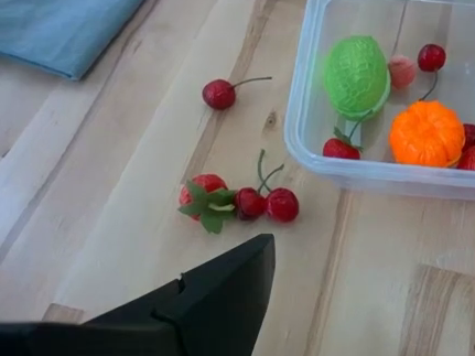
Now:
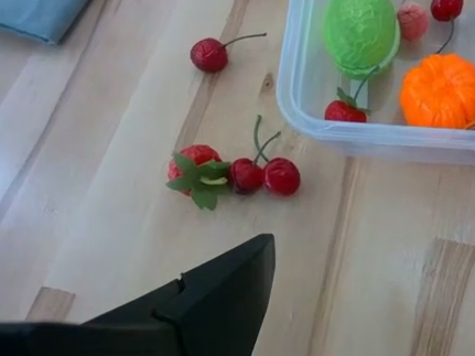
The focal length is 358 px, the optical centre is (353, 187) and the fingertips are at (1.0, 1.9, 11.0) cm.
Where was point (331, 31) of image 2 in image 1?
[331, 79]
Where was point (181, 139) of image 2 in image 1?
[190, 168]
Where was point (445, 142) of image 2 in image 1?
[429, 178]
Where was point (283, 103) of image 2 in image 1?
[289, 138]
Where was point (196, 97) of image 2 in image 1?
[205, 131]
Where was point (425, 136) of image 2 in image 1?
[411, 172]
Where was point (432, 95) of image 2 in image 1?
[418, 136]
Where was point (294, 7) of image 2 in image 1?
[301, 57]
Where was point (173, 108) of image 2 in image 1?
[184, 140]
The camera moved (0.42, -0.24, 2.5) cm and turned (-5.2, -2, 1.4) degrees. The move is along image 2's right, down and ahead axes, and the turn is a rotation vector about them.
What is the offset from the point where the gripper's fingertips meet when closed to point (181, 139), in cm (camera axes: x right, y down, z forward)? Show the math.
Same point in image 1: (190, 168)
Lens distortion: small
Corrected for the turn = (190, 168) rotated by (5.2, 2, -1.4) degrees = (203, 140)
Shift in x = 203 - 181 = 22 px
Pixels from centre = 203 - 353 = -150 px
Depth = (focal length * move right - pixels from centre * move ahead) / shift = (358 * 0.42 - (-150) * 2.5) / 22 = (150.36 - (-375)) / 22 = 525.36 / 22 = 23.9 cm
Right of the camera = (x - centre x) * depth / focal length = (181 - 353) * 23.9 / 358 = -11.5 cm
Down from the camera = (y - centre y) * depth / focal length = (139 - 187) * 23.9 / 358 = -3.2 cm
Offset = (right, down, depth) - fingertips = (-11.5, -3.2, 23.9) - (1.0, 1.9, 11.0) = (-12.5, -5.1, 12.9) cm
If I closed now, would that point be between the fingertips? no
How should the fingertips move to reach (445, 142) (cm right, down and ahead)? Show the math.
Same point in image 1: (429, 178)
Lens distortion: small
Corrected for the turn = (429, 178) rotated by (5.2, 2, -1.4) degrees = (442, 143)
Shift in x = 442 - 445 = -3 px, too small to triangulate
Depth: about 16.8 cm
Right of the camera = (x - centre x) * depth / focal length = (445 - 353) * 16.8 / 358 = 4.3 cm
Down from the camera = (y - centre y) * depth / focal length = (142 - 187) * 16.8 / 358 = -2.1 cm
Offset = (right, down, depth) - fingertips = (4.3, -2.1, 16.8) - (1.0, 1.9, 11.0) = (3.3, -4.0, 5.8) cm
If I closed now, would that point be between the fingertips? no
